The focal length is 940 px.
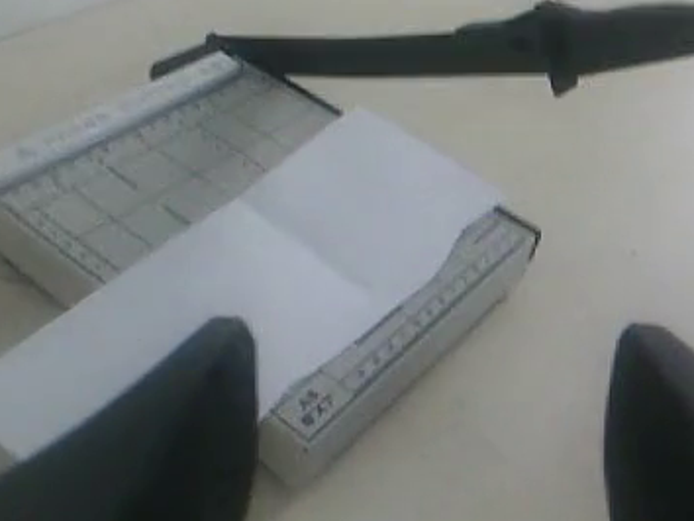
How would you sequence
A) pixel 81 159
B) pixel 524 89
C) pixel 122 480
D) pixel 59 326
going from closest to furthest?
pixel 122 480 < pixel 59 326 < pixel 81 159 < pixel 524 89

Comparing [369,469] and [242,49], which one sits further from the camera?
[242,49]

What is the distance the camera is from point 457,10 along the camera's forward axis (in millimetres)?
721

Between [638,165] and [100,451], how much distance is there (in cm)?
56.4

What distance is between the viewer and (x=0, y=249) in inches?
18.79

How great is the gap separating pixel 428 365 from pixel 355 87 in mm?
243

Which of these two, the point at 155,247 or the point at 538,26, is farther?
the point at 155,247

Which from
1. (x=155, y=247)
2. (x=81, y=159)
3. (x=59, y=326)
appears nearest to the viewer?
(x=59, y=326)

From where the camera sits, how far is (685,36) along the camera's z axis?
0.380 m

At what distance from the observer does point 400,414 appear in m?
0.445

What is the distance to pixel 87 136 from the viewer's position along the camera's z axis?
49.4 cm

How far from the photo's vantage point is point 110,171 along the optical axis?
0.486 metres

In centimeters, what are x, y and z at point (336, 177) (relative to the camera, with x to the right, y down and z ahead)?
(-0.6, -4.4, 50.1)

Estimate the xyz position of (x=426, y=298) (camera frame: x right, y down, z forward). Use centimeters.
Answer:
(3.8, 1.8, 44.8)

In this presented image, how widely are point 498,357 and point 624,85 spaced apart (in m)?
0.294

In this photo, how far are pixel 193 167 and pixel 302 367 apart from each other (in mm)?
140

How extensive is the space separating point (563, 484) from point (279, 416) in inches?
5.27

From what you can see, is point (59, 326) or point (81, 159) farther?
point (81, 159)

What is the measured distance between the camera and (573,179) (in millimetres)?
585

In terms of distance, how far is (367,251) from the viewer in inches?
18.33

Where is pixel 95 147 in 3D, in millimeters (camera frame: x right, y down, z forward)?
(-129, -59, 498)

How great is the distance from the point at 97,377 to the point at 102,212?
0.099 meters

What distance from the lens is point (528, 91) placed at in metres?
0.651
